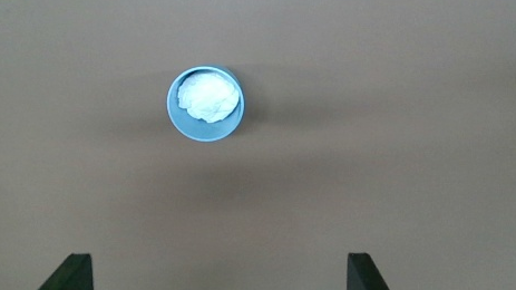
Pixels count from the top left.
1. How far are the gripper fingertips from the greyish blue cup in mm? Number only.
347
